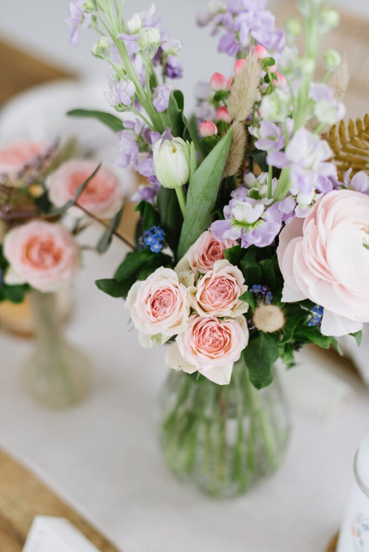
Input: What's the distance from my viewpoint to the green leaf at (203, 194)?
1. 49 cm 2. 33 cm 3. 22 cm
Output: 1
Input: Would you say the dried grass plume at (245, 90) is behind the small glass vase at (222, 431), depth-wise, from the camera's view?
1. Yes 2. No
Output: 2
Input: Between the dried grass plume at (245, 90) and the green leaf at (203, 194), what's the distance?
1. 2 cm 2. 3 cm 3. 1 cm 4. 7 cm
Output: 4
